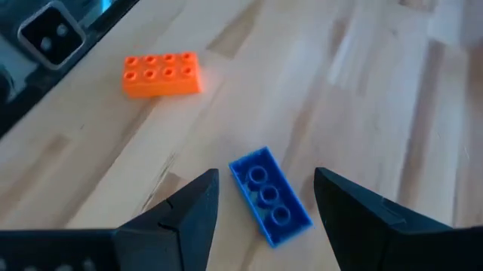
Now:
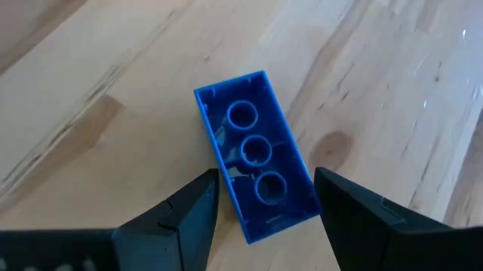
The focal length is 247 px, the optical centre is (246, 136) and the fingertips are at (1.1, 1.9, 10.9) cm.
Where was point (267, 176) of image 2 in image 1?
[277, 208]
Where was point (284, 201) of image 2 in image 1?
[289, 222]
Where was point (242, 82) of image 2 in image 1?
[253, 156]
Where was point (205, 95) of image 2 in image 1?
[235, 166]
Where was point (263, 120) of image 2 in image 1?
[270, 176]
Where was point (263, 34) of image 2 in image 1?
[258, 116]
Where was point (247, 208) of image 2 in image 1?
[269, 228]
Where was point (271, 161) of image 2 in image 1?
[279, 199]
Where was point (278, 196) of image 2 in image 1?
[285, 220]
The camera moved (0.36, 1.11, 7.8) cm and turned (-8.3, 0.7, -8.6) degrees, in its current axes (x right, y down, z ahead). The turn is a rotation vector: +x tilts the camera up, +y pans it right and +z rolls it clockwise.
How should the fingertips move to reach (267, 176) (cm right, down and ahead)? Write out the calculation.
In image 1: (277, 208)
Lens distortion: small
Corrected for the turn = (277, 208) rotated by (8.3, -0.7, 8.6) degrees = (265, 174)
Shift in x = 265 - 267 = -2 px, too small to triangulate
Depth ≈ 9.9 cm
Right of the camera = (x - centre x) * depth / focal length = (267 - 246) * 9.9 / 247 = 0.8 cm
Down from the camera = (y - centre y) * depth / focal length = (176 - 136) * 9.9 / 247 = 1.6 cm
From the fingertips = (right, down, depth) - fingertips = (0.8, 1.6, 9.9) - (1.1, 1.9, 10.9) = (-0.3, -0.3, -1.0) cm
Between the fingers? yes
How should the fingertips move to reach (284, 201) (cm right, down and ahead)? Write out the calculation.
In image 1: (289, 222)
Lens distortion: small, but the point shifts too little to triangulate reliably
Depth ≈ 10.0 cm
Right of the camera = (x - centre x) * depth / focal length = (284 - 246) * 10.0 / 247 = 1.5 cm
Down from the camera = (y - centre y) * depth / focal length = (201 - 136) * 10.0 / 247 = 2.6 cm
From the fingertips = (right, down, depth) - fingertips = (1.5, 2.6, 10.0) - (1.1, 1.9, 10.9) = (0.4, 0.7, -0.9) cm
Between the fingers? yes
